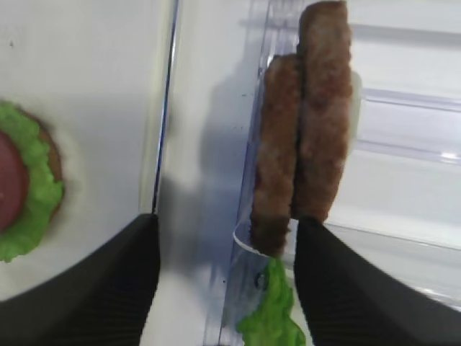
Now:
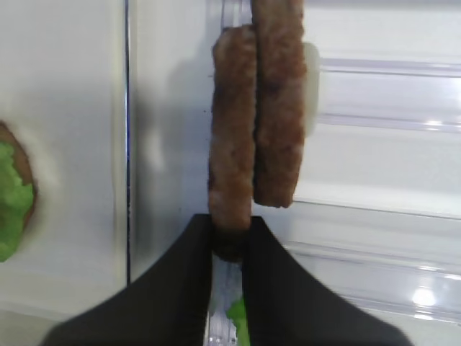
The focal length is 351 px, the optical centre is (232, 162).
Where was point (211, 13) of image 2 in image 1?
[250, 38]
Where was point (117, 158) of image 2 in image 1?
[145, 164]
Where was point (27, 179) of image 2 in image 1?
[58, 178]
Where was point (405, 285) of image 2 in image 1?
hidden
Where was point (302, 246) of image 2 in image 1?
hidden
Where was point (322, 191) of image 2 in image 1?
[341, 213]
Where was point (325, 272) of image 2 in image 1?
hidden
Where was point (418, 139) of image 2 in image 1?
[437, 171]
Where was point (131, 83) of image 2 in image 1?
[168, 95]
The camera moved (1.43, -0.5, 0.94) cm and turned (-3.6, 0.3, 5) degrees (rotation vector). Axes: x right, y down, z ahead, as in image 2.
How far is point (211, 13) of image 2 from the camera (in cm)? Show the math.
In image 1: (250, 38)
Lens distortion: small
With the camera's turn undone = (250, 38) rotated by (3.6, -0.3, -5) degrees = (236, 12)
Disparity in x = 236 - 211 = 25 px
Pixels from centre = 236 - 232 = 4 px
Depth = (focal length · move right - pixels from centre · move ahead) / disparity = (351 · 1.43 - 4 · 0.94) / 25 = (501.93 - 3.76) / 25 = 498.17 / 25 = 19.9 cm
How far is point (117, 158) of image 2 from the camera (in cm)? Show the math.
In image 1: (145, 164)
Lens distortion: small
With the camera's turn undone = (145, 164) rotated by (3.6, -0.3, -5) degrees = (143, 150)
Disparity in x = 143 - 117 = 26 px
Pixels from centre = 143 - 232 = -89 px
Depth = (focal length · move right - pixels from centre · move ahead) / disparity = (351 · 1.43 - (-89) · 0.94) / 26 = (501.93 - (-83.66)) / 26 = 585.59 / 26 = 22.5 cm
